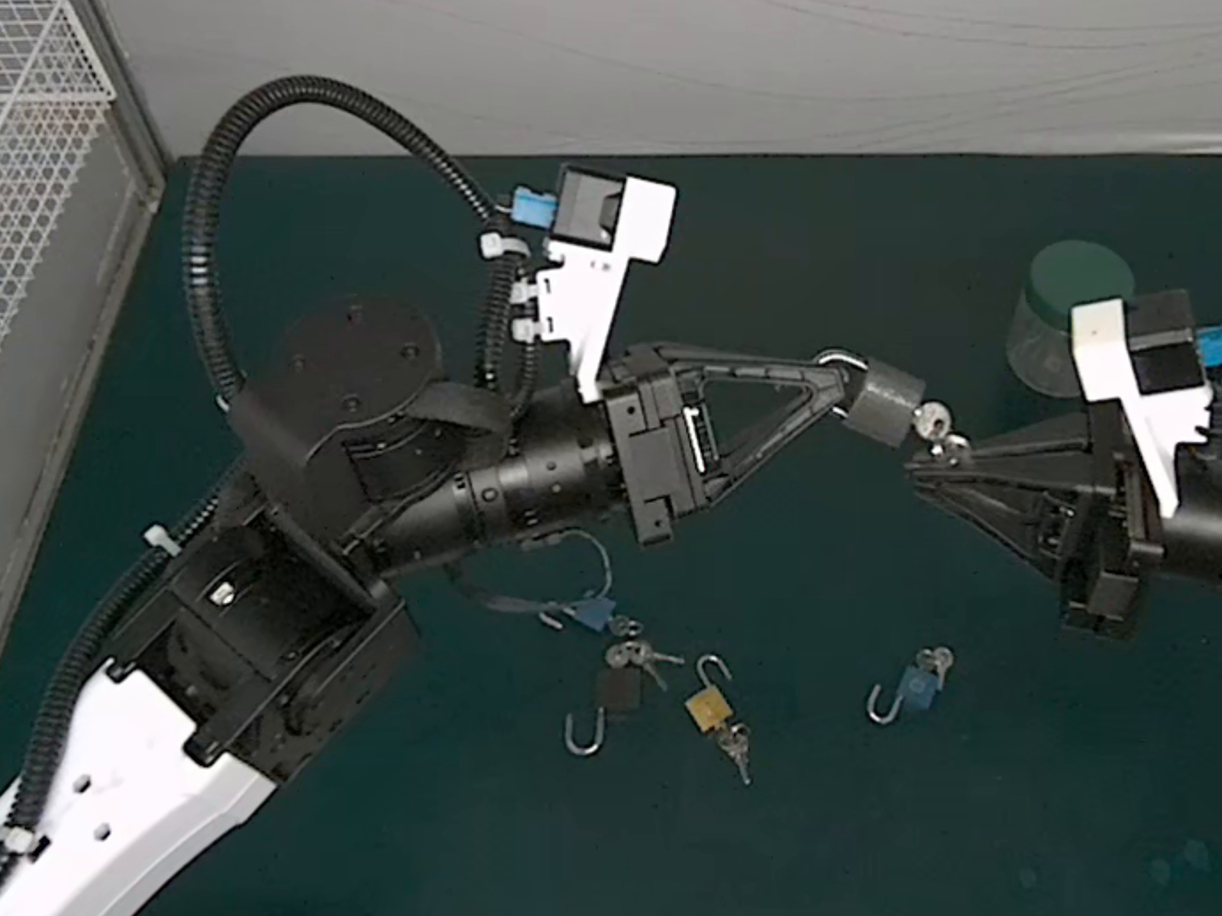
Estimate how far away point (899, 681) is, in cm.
90.5
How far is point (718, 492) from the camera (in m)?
0.523
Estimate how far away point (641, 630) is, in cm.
93.5
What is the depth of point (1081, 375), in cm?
51.5
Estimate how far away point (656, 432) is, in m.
0.487
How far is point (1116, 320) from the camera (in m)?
0.515
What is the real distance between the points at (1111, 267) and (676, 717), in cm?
48.1
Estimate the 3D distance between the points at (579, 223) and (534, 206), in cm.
2.1
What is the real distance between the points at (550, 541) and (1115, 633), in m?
0.244
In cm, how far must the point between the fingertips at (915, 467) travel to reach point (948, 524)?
2.9
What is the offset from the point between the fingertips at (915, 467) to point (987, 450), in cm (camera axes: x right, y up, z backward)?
3.0, 1.0, 1.4
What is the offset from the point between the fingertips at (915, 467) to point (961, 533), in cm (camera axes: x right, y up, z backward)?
2.0, -2.9, 0.4
